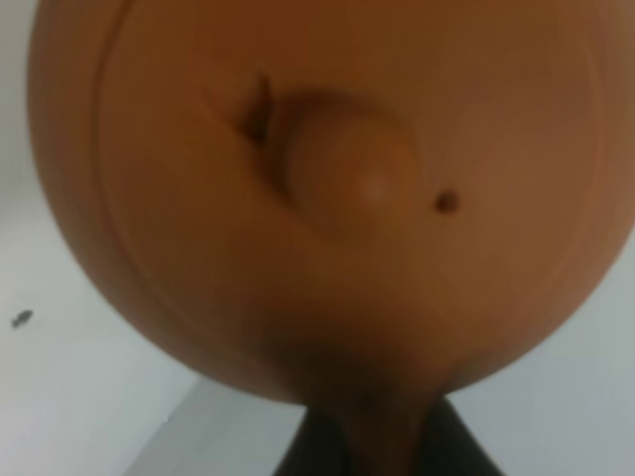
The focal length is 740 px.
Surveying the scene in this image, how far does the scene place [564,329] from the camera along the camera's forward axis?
41.4cm

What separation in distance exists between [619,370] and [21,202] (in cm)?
32.2

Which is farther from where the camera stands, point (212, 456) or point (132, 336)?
point (212, 456)

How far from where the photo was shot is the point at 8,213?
8.19 inches

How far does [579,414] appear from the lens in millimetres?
409

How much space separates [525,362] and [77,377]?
0.791 ft

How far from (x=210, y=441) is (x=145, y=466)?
45 millimetres

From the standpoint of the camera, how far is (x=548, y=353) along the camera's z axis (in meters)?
0.416

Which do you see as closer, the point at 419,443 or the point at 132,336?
the point at 419,443

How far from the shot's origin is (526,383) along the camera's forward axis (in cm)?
42.0

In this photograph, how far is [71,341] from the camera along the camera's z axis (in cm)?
29.0

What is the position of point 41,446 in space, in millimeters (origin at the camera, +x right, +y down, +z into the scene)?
(-122, 93, 338)

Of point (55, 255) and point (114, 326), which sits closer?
point (55, 255)

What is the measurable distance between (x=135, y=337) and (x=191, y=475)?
200mm

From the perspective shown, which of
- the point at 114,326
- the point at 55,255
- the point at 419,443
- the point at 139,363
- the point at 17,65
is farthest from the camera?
the point at 139,363

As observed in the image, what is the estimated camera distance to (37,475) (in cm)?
35.9

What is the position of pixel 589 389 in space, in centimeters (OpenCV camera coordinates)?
(15.0, 8.4, 40.8)

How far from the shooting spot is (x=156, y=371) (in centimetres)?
39.2

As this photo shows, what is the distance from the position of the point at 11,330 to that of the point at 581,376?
0.297 metres

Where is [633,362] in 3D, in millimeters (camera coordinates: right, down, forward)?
(171, 67, 400)

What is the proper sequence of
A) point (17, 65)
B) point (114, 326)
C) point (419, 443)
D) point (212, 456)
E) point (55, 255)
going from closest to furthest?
1. point (419, 443)
2. point (17, 65)
3. point (55, 255)
4. point (114, 326)
5. point (212, 456)

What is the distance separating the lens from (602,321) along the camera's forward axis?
40.6 centimetres

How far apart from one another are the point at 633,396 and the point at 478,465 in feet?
1.137
